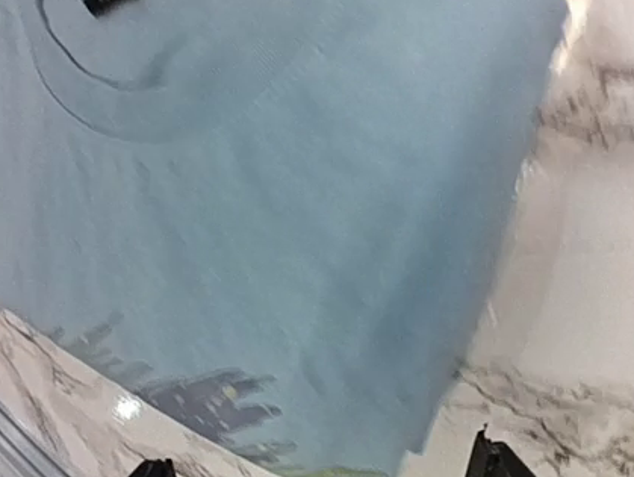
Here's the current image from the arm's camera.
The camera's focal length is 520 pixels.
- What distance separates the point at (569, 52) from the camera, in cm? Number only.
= 12.8
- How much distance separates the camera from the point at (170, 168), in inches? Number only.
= 7.6
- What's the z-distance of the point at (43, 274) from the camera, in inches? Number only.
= 9.6
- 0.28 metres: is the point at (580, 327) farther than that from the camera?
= No
